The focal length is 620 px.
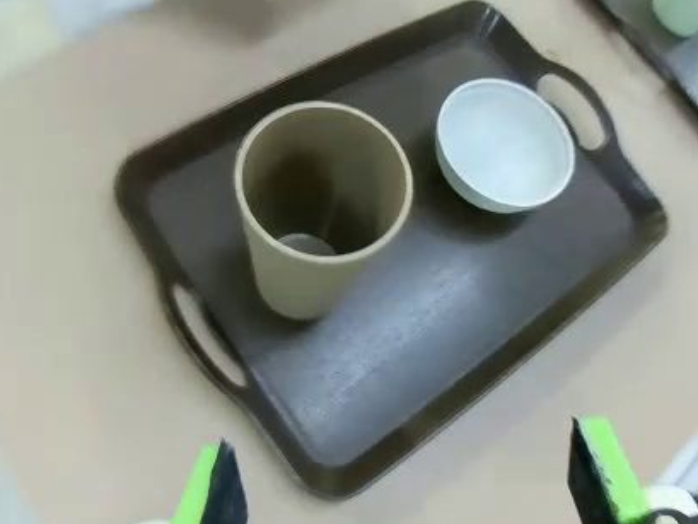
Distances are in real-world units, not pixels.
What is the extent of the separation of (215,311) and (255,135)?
0.565 ft

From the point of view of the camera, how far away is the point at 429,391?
0.439 meters

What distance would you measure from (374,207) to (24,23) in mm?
1560

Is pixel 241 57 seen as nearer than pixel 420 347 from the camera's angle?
No

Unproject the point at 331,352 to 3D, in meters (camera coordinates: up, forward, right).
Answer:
(-0.064, 0.436, -0.012)

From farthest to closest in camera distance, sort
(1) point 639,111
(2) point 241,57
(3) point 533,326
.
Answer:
(1) point 639,111 → (2) point 241,57 → (3) point 533,326

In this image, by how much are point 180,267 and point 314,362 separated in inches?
4.64

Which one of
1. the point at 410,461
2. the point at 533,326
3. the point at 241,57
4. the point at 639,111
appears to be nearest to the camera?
the point at 410,461

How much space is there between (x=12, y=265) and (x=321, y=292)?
244 mm

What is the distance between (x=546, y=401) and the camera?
0.455 metres

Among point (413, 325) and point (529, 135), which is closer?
point (413, 325)

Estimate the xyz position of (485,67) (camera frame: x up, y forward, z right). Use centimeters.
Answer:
(18.1, 55.0, 12.7)

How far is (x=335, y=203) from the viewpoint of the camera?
1.328 ft

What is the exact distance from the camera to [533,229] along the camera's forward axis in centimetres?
49.8

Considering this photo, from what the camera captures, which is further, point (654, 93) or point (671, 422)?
point (654, 93)

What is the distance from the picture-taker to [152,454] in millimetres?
393

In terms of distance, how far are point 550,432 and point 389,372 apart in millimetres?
135

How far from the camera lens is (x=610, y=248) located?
1.665 feet

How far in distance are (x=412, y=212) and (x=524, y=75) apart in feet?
0.629

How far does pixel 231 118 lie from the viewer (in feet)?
1.530

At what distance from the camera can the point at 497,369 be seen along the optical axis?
0.436 meters

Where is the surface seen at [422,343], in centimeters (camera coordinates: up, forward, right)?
(-6.0, 44.9, 5.3)

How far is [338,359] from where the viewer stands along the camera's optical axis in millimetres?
435
